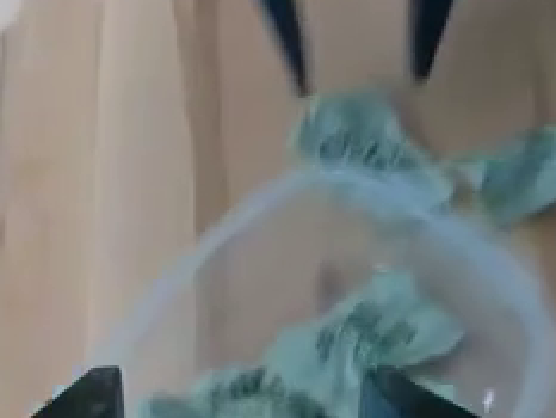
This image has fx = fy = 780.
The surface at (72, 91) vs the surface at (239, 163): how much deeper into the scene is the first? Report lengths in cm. Just about 4.5 centimeters.
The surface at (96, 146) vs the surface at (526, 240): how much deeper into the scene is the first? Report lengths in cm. Just about 7.4 centimeters.
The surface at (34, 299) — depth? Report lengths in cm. I'd estimate 28.6 centimeters.
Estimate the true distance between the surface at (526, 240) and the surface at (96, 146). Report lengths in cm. I get 16.4 centimeters.
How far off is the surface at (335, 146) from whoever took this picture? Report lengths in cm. Approximately 25.6 centimeters.
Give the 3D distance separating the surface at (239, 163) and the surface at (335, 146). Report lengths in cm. I'd say 3.8 centimeters.
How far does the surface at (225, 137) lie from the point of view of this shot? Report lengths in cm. I'd say 28.3 centimeters.
